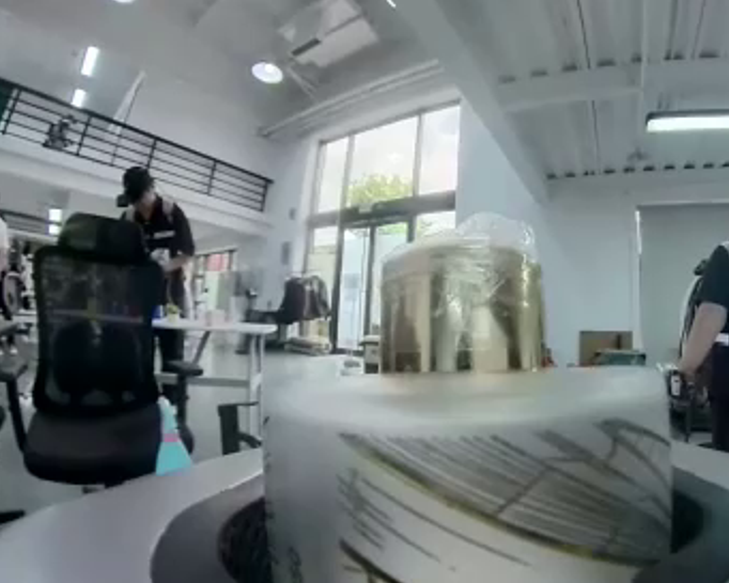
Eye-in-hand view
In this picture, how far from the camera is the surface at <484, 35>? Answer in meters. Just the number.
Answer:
1.570
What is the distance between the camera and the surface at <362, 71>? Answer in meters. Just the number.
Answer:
5.411
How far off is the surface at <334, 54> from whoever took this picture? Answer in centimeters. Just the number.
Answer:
501.1
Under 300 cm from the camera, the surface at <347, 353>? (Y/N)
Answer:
N
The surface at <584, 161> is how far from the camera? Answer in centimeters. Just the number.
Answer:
280.1
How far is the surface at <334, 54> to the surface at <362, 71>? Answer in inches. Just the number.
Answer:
25.3
